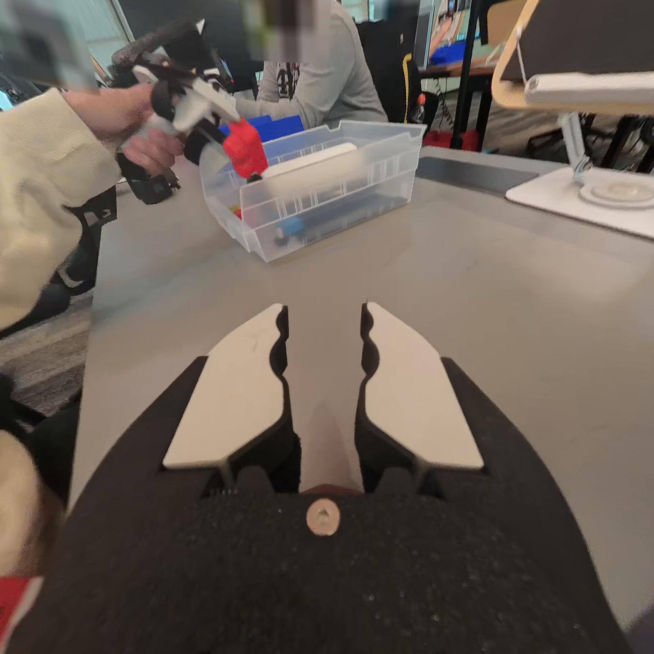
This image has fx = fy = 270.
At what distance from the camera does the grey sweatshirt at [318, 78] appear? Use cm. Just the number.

97.5

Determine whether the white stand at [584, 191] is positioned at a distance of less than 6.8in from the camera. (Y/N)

N

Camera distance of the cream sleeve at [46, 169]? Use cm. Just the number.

27.7

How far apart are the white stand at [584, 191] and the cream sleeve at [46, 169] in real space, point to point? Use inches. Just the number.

25.4

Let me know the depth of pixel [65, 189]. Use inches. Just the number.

11.6

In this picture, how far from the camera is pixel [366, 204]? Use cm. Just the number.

40.9

